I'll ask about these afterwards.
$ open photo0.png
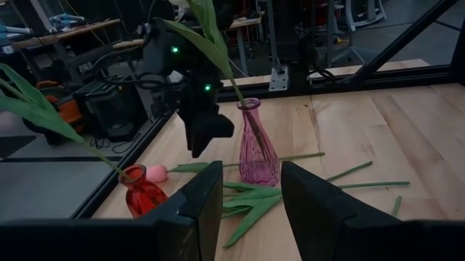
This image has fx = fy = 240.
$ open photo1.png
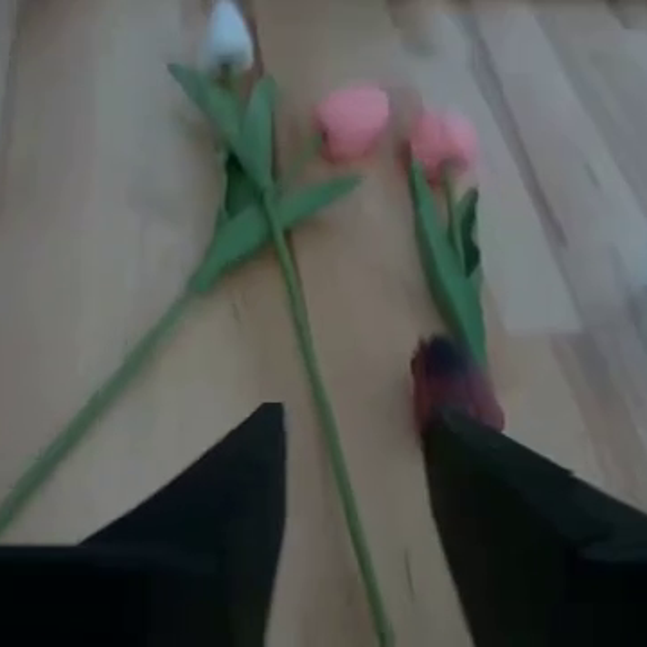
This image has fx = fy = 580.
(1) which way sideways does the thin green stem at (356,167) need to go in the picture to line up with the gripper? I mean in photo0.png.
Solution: left
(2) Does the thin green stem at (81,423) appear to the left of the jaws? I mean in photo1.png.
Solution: yes
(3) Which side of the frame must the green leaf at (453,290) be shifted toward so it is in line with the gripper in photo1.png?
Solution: left
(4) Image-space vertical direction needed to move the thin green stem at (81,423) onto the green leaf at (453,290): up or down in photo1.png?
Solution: up
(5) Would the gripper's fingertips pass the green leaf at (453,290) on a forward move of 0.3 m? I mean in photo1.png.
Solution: yes
